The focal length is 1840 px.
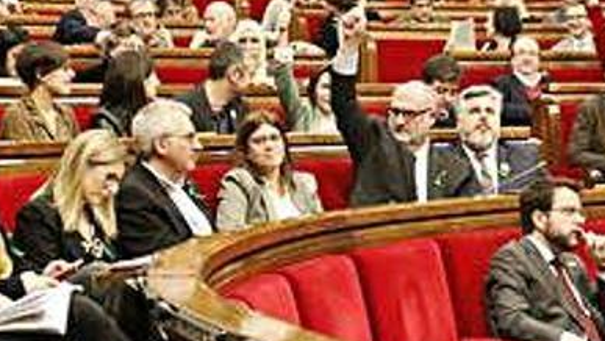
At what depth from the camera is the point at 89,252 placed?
4592 mm

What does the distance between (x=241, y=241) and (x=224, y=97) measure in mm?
2695

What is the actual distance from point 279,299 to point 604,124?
352cm

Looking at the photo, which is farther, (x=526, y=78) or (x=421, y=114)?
(x=526, y=78)

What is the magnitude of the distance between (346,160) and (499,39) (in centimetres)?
333

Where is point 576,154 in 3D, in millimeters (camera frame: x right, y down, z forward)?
(1049, -63, 6997)

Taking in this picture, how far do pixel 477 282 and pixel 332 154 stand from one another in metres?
1.55

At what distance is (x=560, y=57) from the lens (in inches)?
362

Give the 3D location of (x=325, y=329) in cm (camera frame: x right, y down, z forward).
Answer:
(5, 35, 402)

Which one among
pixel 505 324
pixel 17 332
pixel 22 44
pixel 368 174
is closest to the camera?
pixel 17 332

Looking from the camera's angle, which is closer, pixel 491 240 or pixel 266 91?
pixel 491 240

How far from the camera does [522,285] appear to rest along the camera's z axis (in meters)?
4.52

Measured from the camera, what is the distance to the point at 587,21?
9814mm

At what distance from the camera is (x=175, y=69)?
827 cm

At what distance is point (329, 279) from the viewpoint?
13.5 ft

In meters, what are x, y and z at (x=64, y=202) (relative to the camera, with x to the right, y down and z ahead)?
(-0.60, 0.08, 4.65)

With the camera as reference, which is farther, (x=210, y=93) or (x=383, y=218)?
(x=210, y=93)

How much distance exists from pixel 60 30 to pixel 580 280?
15.0 ft

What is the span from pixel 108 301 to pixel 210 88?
254 cm

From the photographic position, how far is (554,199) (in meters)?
4.62

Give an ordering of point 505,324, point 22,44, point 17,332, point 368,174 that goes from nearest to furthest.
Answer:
point 17,332, point 505,324, point 368,174, point 22,44

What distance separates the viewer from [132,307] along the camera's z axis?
13.0 ft

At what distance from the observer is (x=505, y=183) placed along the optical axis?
6165 millimetres
